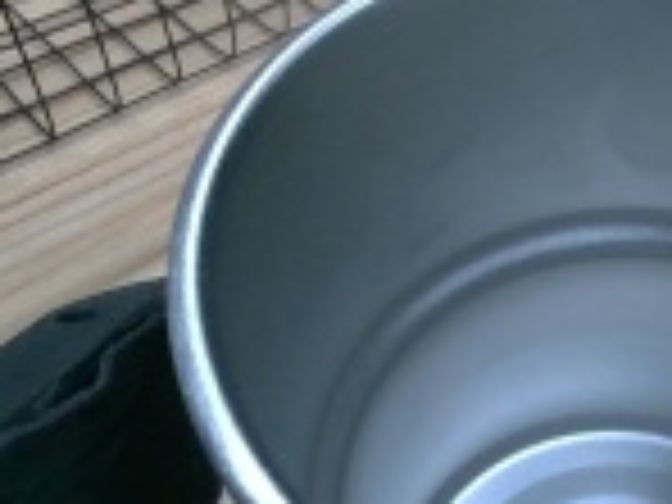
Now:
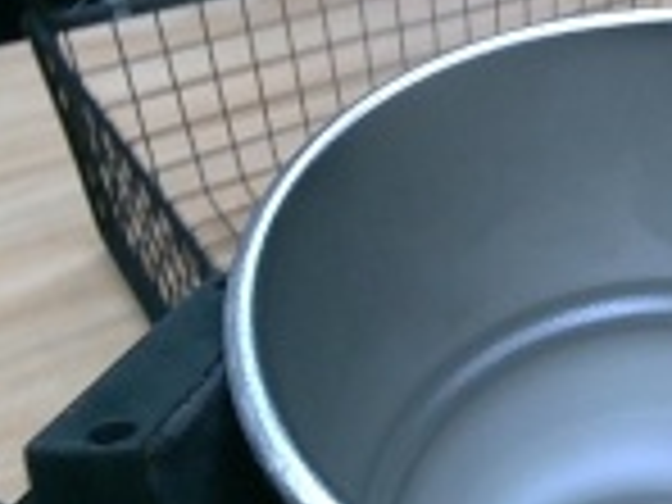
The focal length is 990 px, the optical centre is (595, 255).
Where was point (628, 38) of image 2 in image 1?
moved
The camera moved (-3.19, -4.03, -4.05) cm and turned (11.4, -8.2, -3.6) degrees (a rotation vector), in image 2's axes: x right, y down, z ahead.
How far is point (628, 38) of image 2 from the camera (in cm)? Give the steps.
In image 1: it moved, so can't triangulate
Depth ≈ 9.6 cm
